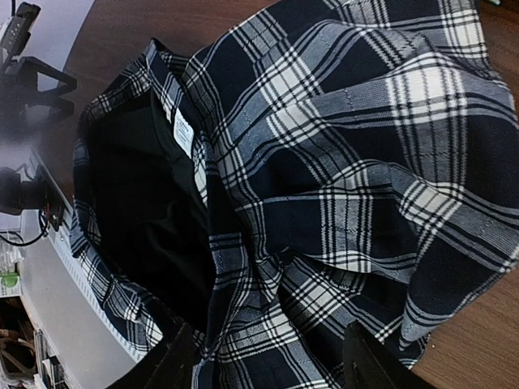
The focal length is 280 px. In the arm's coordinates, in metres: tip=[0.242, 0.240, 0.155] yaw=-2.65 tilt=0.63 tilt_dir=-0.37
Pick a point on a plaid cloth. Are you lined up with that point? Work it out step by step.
Plaid cloth: at (355, 153)
Where the gripper would land if it went straight down: (337, 269)
Offset right in the picture ≈ 0.018 m
Offset up in the picture ≈ 0.085 m
Picture right, in the arm's axes = (cos(yaw), sin(yaw)) = (cos(-2.65), sin(-2.65)) = (-0.882, -0.472)
Picture up, in the arm's axes = (-sin(yaw), cos(yaw)) = (0.472, -0.882)
Move = offset right × picture right + offset up × picture up = 0.018 × (-0.882, -0.472) + 0.085 × (0.472, -0.882) = (0.024, -0.083) m
Target = tip + move = (0.242, 0.240) + (0.024, -0.083) = (0.266, 0.157) m
Distance to move = √(0.024² + (-0.083)²) = 0.086 m
Lined up (within 0.02 m)? 0.086 ≥ 0.02, so no
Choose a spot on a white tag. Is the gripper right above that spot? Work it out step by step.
White tag: at (182, 131)
Where the gripper would land if it went straight down: (337, 269)
Offset right in the picture ≈ -0.115 m
Offset up in the picture ≈ 0.114 m
Picture right, in the arm's axes = (cos(yaw), sin(yaw)) = (cos(-2.65), sin(-2.65)) = (-0.882, -0.472)
Picture up, in the arm's axes = (-sin(yaw), cos(yaw)) = (0.472, -0.882)
Move = offset right × picture right + offset up × picture up = -0.115 × (-0.882, -0.472) + 0.114 × (0.472, -0.882) = (0.155, -0.046) m
Target = tip + move = (0.242, 0.240) + (0.155, -0.046) = (0.397, 0.194) m
Distance to move = √(0.155² + (-0.046)²) = 0.162 m
Lined up (within 0.02 m)? 0.162 ≥ 0.02, so no
